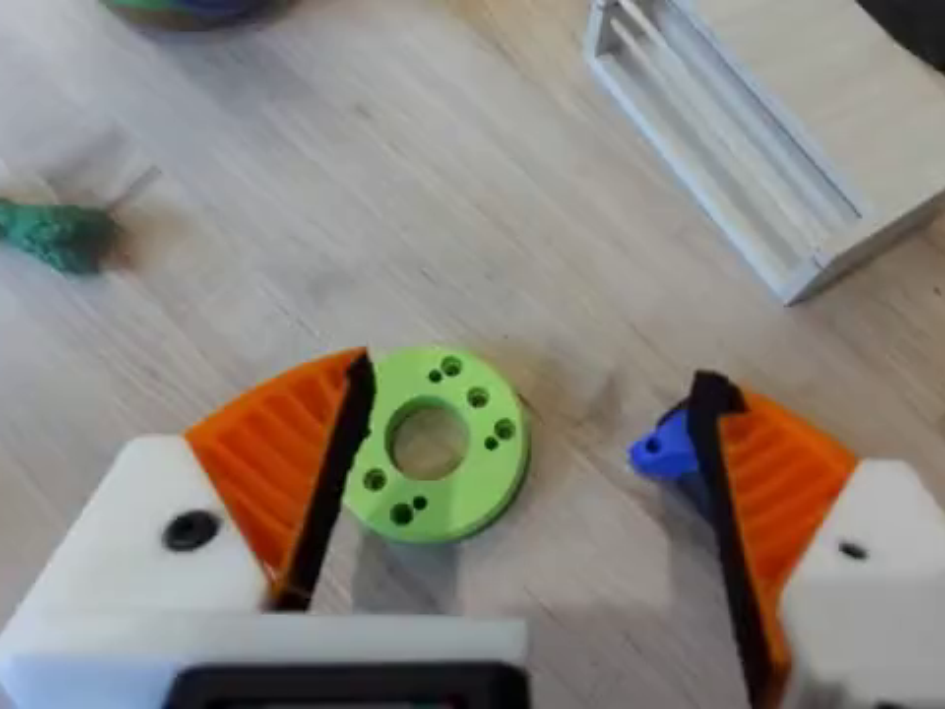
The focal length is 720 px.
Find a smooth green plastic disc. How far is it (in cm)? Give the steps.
Position in the image: (418, 511)
Edges: (421, 541), (465, 353)
Span in pixels = √((465 - 421)² + (541 - 353)²) = 193 px
Physical span ≈ 8.5 cm
Distance = focal length × physical span / span in pixels = 720 × 8.5 / 193 = 31.7 cm
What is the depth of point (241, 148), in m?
0.385
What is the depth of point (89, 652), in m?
0.120
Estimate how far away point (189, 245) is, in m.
0.365
